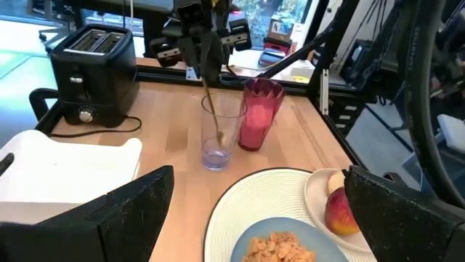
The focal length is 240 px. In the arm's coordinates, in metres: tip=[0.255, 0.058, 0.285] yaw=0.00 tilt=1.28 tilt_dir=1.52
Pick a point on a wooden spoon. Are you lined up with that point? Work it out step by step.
Wooden spoon: at (219, 137)
Where the gripper would land if lowered vertically: below the image
Gap right in the image ≈ -0.008 m
Gap up in the image ≈ 0.277 m
Image right, in the arm's axes = (cos(yaw), sin(yaw)) = (cos(0.00), sin(0.00)) = (1.000, 0.000)
Image up, in the arm's axes = (-sin(yaw), cos(yaw)) = (0.000, 1.000)
Move = gap right * image right + gap up * image up = -0.008 * (1.000, 0.000) + 0.277 * (0.000, 1.000) = (-0.008, 0.277) m
Target = tip + move = (0.255, 0.058) + (-0.008, 0.277) = (0.247, 0.335) m
Length of the move = sqrt((-0.008)^2 + 0.277^2) = 0.277 m
Lined up (within 0.02 m)? 0.277 >= 0.02, so no
